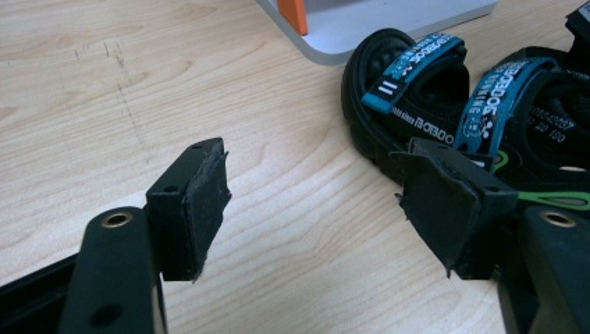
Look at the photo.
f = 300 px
Operator: What's the distance to the surface at (369, 124) from the camera position?
Robot: 18.8 centimeters.
Operator: How far away does the surface at (464, 121) sit from the point where this was shot?
Robot: 14.0 centimeters.
Operator: Quick one: the surface at (256, 320) nearer the lens than the surface at (263, 221)?
Robot: Yes.
